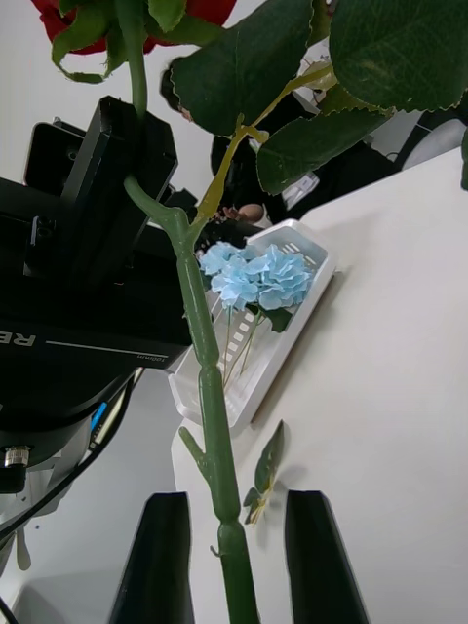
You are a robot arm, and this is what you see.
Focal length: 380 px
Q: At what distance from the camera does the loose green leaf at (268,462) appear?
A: Around 52.0 cm.
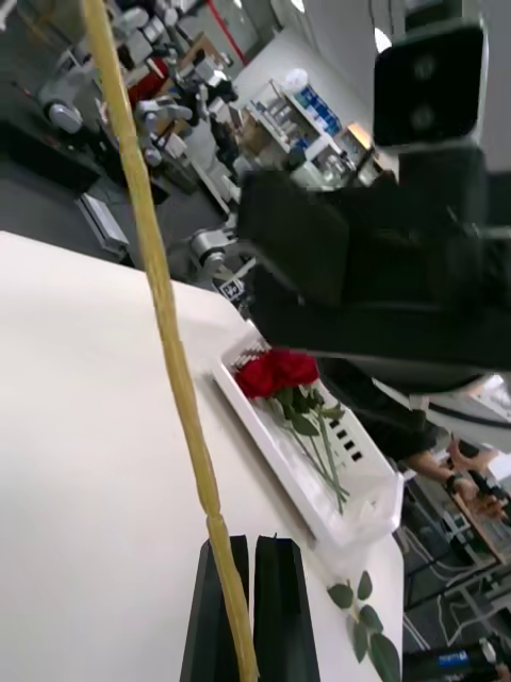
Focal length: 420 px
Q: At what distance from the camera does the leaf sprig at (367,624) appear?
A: Around 56.7 cm.
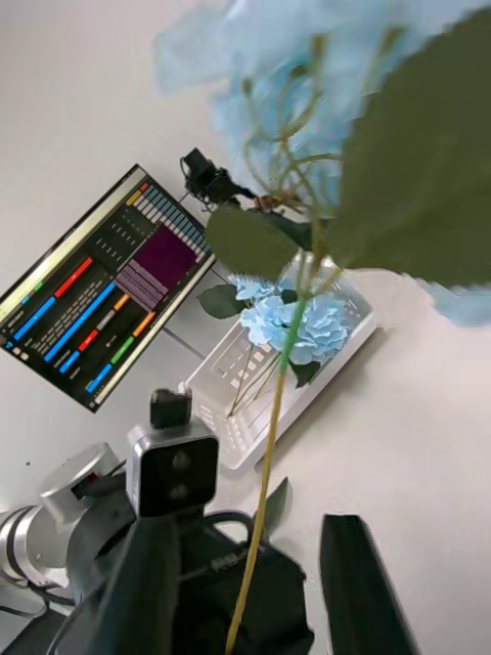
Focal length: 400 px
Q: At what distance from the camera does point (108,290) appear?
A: Around 194.3 cm.
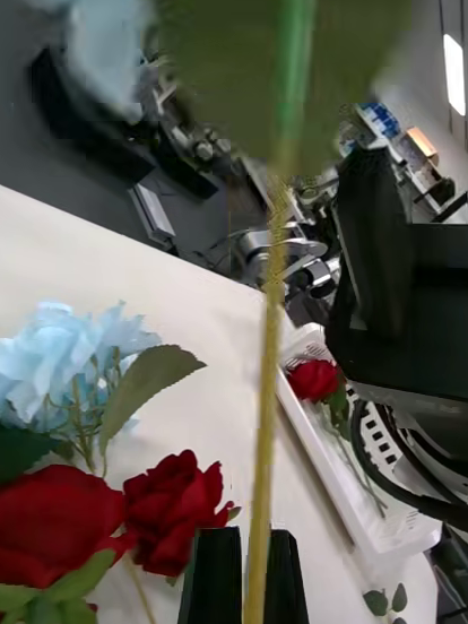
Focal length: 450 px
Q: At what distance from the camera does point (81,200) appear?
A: Around 226.8 cm.
